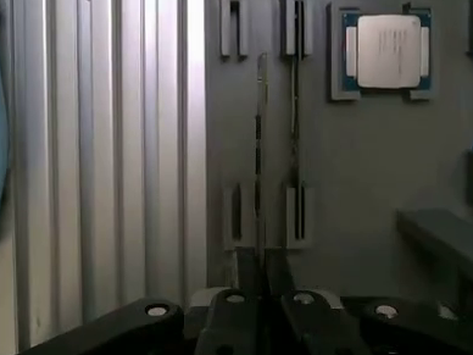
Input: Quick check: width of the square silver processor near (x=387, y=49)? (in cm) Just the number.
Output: 4.9
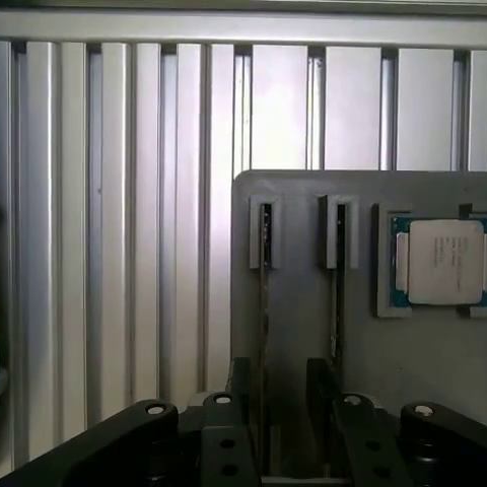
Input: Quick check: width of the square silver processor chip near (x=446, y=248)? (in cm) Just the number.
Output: 3.8
